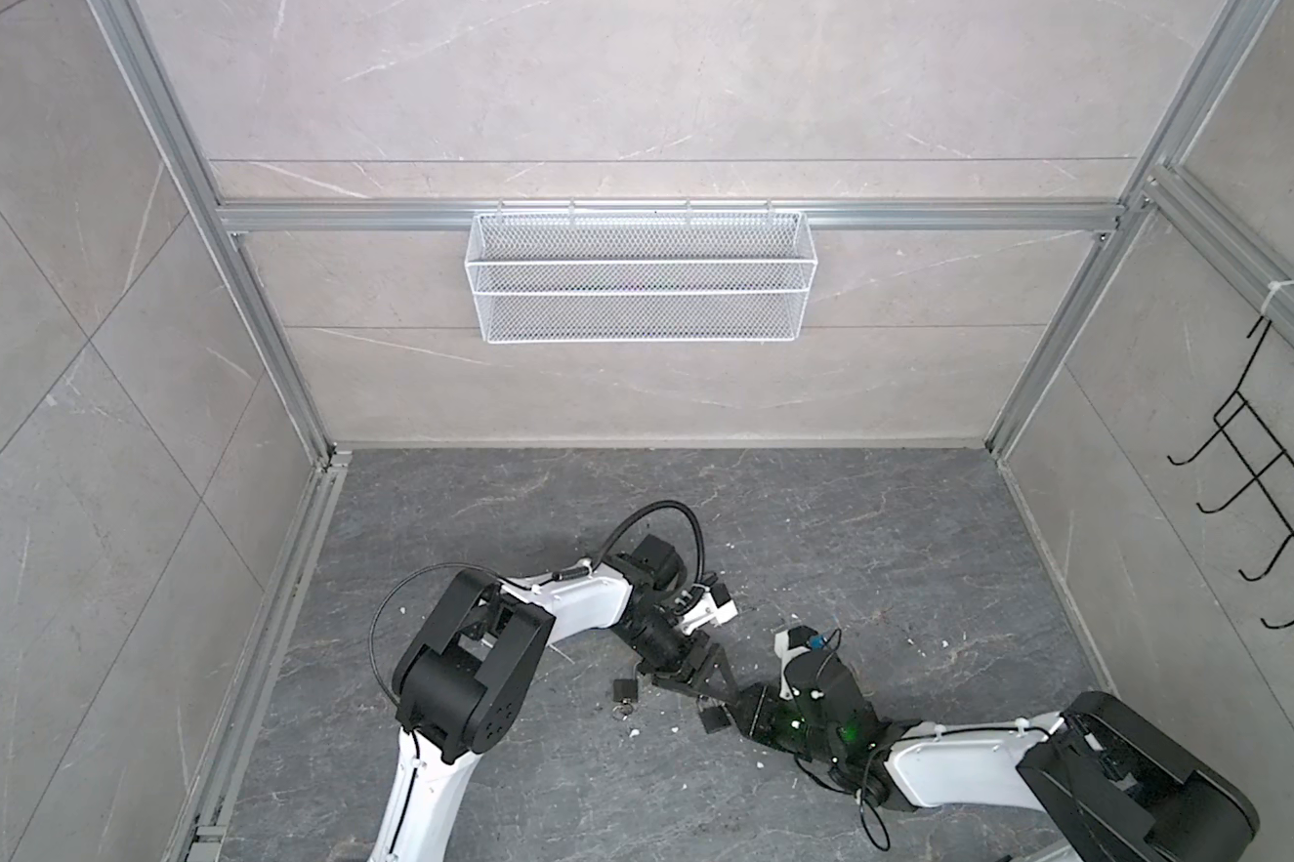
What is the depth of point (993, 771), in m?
0.55
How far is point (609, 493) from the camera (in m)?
1.17
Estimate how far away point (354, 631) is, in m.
1.01
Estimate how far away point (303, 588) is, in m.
1.07
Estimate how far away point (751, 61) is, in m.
0.81
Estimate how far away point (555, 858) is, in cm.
81.4
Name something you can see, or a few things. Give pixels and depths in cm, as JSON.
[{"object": "white wire mesh basket", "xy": [529, 285], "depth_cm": 90.3}]
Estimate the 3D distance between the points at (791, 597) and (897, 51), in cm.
69.2
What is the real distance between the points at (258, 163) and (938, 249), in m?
0.91
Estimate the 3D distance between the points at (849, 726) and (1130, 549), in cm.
56.7
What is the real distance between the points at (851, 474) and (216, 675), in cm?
101.1
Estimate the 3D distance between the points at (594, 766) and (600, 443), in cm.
56.5
